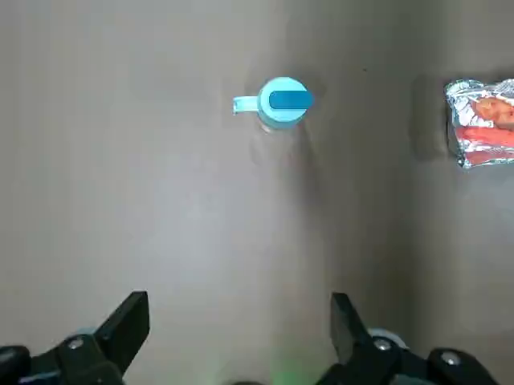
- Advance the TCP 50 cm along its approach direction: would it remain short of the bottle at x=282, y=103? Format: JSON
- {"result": false}
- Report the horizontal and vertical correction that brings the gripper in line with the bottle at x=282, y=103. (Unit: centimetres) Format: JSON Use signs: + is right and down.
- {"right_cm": 3.4, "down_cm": -13.7}
